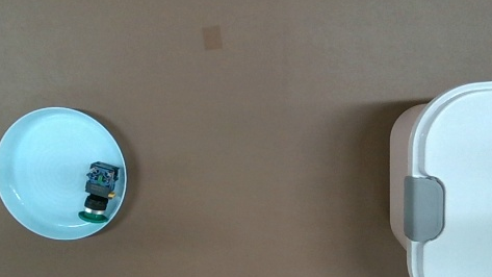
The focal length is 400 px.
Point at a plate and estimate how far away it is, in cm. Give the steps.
Position in the image: (46, 151)
Edge pixels: (60, 107), (60, 238)
Size in the image = 238 - 107 = 131 px
True size ~ 18.5 cm
Distance from the camera = focal length * true size / size in the image = 400 * 18.5 / 131 = 56.5 cm
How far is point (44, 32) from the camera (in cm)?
54.2
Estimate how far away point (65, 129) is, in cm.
55.7
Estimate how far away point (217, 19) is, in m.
0.53
